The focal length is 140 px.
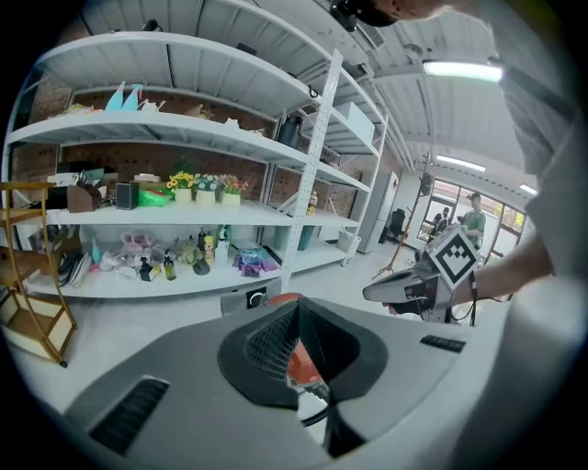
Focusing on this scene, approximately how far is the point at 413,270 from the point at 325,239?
2200 mm

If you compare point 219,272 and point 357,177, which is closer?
point 219,272

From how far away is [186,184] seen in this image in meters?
0.68

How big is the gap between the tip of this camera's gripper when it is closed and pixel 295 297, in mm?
419

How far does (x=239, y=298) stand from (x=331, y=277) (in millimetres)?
1218

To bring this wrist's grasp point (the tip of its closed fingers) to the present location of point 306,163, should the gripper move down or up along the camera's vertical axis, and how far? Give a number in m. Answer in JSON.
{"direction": "up", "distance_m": 0.510}

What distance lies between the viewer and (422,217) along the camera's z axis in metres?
3.95

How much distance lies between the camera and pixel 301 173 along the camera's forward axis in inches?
63.26

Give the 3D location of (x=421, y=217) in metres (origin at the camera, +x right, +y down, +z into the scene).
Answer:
(4.416, -0.608, 3.969)

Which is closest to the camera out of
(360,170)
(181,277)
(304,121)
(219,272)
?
(181,277)

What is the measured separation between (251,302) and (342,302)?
0.95 metres

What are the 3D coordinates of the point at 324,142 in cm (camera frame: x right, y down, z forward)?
(34.1, -111.5, 150.3)

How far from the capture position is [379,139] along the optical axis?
131.3 cm

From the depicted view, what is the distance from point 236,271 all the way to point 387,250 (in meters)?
3.58

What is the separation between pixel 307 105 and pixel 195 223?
1.06 metres

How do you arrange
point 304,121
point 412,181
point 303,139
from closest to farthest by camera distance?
point 304,121
point 303,139
point 412,181

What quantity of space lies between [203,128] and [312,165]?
66.6cm

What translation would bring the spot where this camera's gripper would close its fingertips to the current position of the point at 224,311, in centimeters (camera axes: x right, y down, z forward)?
(-29.6, 25.7, 37.0)

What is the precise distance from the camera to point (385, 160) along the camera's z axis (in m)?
2.99

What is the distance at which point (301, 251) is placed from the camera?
1.50m

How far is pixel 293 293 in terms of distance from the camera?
0.51 m

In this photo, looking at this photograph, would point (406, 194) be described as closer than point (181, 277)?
No

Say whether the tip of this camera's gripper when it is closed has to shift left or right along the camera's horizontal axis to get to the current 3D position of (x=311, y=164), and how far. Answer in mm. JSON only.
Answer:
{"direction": "right", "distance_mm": 93}

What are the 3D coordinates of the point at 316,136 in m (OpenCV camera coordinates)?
(0.129, -0.641, 0.798)

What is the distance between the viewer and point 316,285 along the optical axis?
1328 mm

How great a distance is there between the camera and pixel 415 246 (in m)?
4.19
